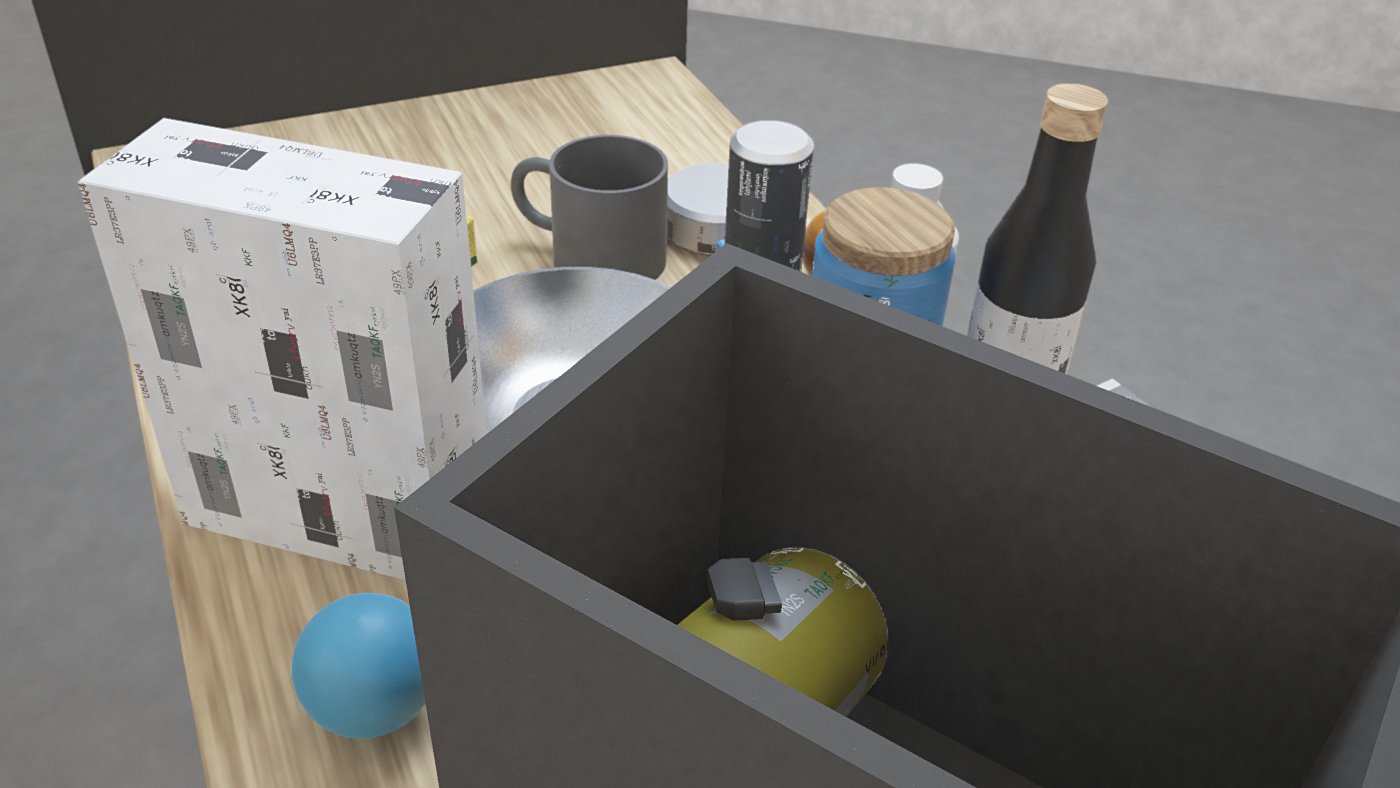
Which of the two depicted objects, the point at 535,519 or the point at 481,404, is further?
the point at 481,404

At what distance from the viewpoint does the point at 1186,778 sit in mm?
544

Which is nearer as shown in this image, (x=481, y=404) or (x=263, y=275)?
(x=263, y=275)

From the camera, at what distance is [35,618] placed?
177.3 cm

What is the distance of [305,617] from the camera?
2.191 feet

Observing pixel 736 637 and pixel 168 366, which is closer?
pixel 736 637

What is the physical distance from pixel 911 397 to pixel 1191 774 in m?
0.200

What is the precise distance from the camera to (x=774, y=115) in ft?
9.895

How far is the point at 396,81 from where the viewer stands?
3.645ft

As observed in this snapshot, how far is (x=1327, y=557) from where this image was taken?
1.479 ft

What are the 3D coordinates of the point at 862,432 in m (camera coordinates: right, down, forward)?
(0.069, 0.016, 0.547)

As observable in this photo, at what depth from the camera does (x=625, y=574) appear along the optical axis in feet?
1.845

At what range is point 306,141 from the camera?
1061 millimetres

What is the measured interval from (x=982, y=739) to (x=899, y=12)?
2984mm

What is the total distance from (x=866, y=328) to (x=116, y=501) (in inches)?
68.31

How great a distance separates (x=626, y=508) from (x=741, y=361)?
0.084 metres

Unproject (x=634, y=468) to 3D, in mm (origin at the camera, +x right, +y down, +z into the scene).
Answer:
(-27, 31, 530)
